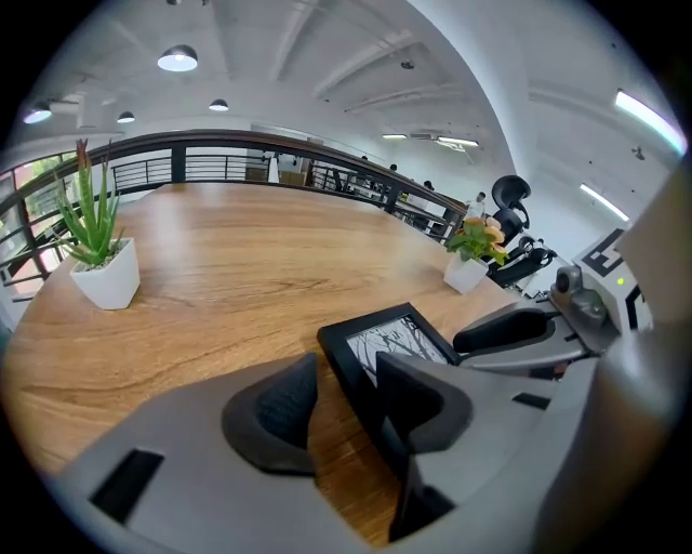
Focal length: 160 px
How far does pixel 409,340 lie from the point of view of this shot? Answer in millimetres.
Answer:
Around 139 mm
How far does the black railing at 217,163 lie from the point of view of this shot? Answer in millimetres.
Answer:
Around 3431 mm
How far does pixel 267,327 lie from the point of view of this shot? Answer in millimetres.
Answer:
Around 120 mm
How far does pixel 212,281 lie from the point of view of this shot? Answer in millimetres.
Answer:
Around 136 mm
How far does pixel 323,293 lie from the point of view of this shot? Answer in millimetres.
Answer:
Around 173 mm
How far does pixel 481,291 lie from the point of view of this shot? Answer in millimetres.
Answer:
Around 324 mm
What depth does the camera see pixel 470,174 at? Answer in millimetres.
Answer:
Around 3515 mm
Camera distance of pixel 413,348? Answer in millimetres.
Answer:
Around 132 mm
